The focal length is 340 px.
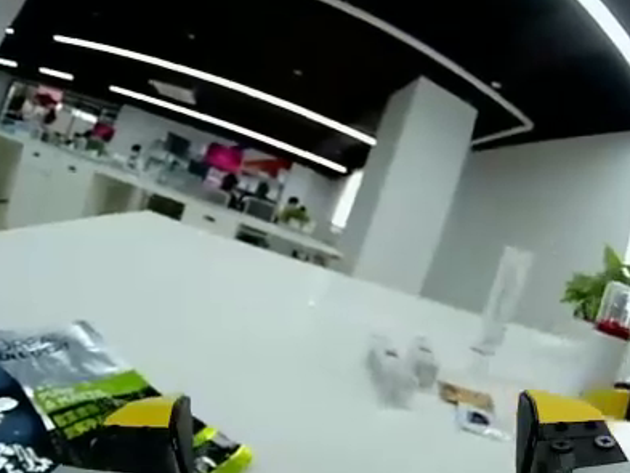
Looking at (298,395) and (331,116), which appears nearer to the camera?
(298,395)

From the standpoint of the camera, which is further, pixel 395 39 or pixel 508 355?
pixel 395 39

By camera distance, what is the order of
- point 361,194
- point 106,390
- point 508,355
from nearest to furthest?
1. point 106,390
2. point 508,355
3. point 361,194

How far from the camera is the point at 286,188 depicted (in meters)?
5.394

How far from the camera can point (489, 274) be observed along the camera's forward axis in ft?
10.135

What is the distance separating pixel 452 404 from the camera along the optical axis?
0.295 m

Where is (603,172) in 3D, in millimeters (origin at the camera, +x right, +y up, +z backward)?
(2385, 558, -2049)

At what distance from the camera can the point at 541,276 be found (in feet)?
8.065

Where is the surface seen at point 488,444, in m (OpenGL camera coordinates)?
(0.140, -0.175, -0.218)

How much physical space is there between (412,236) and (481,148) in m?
1.934

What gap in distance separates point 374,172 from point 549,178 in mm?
1757

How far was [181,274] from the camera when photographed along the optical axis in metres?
0.456

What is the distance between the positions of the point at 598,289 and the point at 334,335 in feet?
2.920

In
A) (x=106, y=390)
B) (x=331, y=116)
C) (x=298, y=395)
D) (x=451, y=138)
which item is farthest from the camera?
(x=331, y=116)

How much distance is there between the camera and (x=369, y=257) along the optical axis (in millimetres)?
2995

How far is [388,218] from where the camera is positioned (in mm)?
3000

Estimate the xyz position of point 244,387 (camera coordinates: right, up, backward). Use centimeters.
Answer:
(-5.2, -10.7, -22.4)

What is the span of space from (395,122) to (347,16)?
1.167 metres

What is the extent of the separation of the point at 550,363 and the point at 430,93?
2911 mm

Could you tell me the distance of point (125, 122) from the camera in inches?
195.17

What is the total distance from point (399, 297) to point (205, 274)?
2.394 feet

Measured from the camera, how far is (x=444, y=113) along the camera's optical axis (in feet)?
9.803

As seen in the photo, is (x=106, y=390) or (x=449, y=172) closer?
(x=106, y=390)
